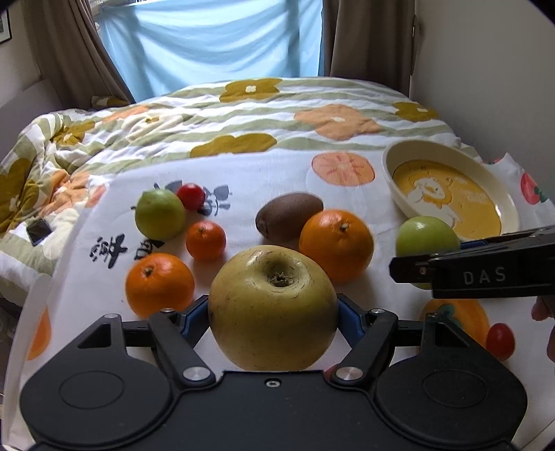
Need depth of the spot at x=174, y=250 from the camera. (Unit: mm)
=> It's about 245 mm away.
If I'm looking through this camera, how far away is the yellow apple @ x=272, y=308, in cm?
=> I'd say 10.3 cm.
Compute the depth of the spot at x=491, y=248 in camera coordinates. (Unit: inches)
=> Roughly 3.6 in.
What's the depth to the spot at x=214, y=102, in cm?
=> That's 96.9 cm.
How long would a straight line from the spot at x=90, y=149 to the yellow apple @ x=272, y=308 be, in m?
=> Around 1.074 m, point to point.
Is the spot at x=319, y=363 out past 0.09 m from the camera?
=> yes
